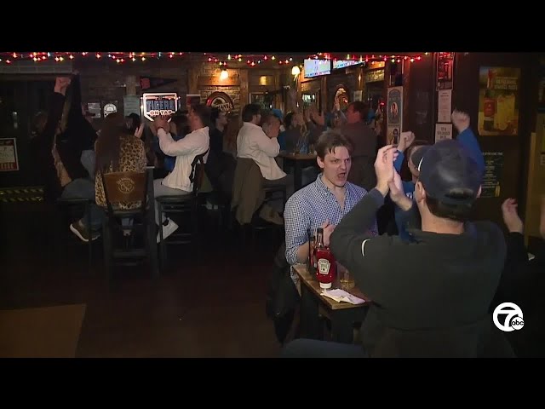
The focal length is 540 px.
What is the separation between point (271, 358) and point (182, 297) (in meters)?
1.22

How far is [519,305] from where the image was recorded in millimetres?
2109

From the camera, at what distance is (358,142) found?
5.06 meters

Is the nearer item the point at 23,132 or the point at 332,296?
the point at 332,296

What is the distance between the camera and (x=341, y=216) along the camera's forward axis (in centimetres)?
277

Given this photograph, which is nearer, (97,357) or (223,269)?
(97,357)

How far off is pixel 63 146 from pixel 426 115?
3.52 m

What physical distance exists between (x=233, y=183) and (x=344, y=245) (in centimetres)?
367

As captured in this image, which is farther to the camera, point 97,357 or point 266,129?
point 266,129

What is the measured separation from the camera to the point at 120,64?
361 inches

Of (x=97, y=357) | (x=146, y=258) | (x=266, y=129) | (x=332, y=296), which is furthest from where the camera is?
(x=266, y=129)

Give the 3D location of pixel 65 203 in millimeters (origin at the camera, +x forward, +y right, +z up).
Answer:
(4859, -1881, 12)

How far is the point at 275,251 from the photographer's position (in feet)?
17.3

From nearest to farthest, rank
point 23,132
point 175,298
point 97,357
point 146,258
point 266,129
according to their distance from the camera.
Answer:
point 97,357, point 175,298, point 146,258, point 266,129, point 23,132

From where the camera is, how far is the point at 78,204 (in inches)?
202

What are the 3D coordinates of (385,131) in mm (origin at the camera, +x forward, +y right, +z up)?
(5883, 1239, 800)

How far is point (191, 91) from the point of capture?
9602mm

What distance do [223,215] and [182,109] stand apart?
3.91 meters

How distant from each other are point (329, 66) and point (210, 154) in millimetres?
2986

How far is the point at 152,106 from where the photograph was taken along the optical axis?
947 centimetres

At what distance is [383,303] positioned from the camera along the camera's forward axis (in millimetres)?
1707

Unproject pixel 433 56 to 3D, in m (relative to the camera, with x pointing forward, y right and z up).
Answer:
(4.66, 1.40, 1.29)

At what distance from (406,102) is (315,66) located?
3.38m
